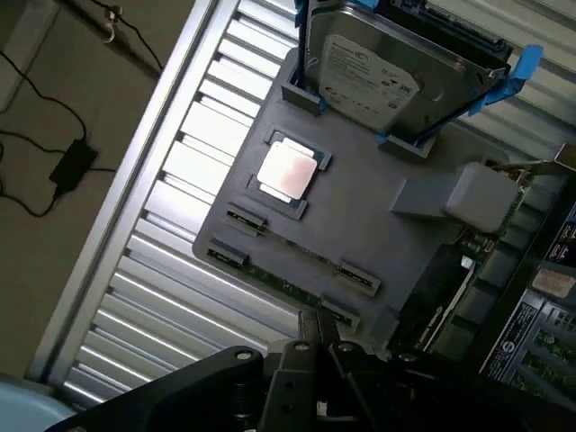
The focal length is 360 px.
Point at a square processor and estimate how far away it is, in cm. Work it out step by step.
Pixel: (289, 166)
Edges: (277, 191), (299, 145)
Apparent span = sqrt((299 - 277)^2 + (191 - 145)^2) = 51 px
Actual span: about 4.3 cm
Depth = focal length * actual span / apparent span = 360 * 4.3 / 51 = 30.4 cm
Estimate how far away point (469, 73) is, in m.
0.17
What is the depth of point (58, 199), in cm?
120.3
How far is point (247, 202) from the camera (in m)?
0.32
